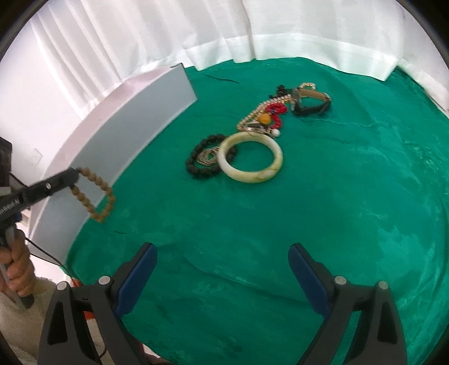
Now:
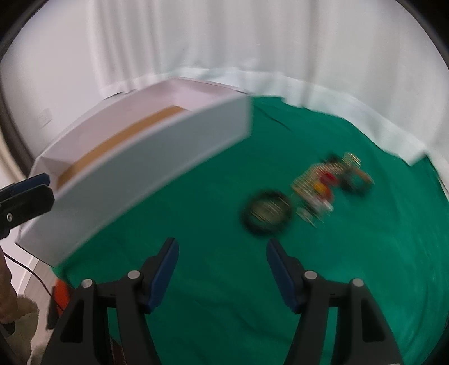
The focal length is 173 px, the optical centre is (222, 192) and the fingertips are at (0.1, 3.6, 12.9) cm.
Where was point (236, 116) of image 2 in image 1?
[175, 87]
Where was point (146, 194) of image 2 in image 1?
[118, 177]
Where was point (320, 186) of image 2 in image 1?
[267, 118]
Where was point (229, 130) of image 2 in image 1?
[175, 101]
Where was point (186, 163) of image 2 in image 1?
[143, 140]
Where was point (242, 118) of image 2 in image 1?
[184, 87]
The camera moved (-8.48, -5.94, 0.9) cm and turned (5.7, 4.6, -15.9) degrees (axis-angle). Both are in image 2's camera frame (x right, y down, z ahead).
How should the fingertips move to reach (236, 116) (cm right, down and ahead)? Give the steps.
Same point in image 1: (175, 87)
Lens distortion: large, but it has little effect on this depth
Corrected for the turn = (175, 87) rotated by (-5.7, -4.6, 15.9) degrees = (190, 97)
Shift in x = 190 - 236 = -46 px
Pixels from centre = 190 - 222 = -32 px
Depth = (focal length × move right - pixels from centre × move ahead) / shift = (173 × (-8.48) - (-32) × 0.9) / (-46) = (-1467.04 - (-28.8)) / (-46) = -1438.24 / (-46) = 31.3 cm
Right of the camera ≈ 2.8 cm
Down from the camera ≈ -14.8 cm
From the fingertips = (right, down, depth) - fingertips = (2.8, -14.8, 31.3) - (0.1, 3.6, 12.9) = (2.7, -18.4, 18.4) cm
Between the fingers? no
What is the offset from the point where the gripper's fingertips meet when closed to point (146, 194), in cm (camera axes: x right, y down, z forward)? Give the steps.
Same point in image 1: (118, 177)
Lens distortion: too large to triangulate
Depth ≈ 26.2 cm
Right of the camera ≈ -12.2 cm
Down from the camera ≈ 0.4 cm
From the fingertips = (right, down, depth) - fingertips = (-12.2, 0.4, 26.2) - (0.1, 3.6, 12.9) = (-12.3, -3.2, 13.3) cm
Between the fingers? no
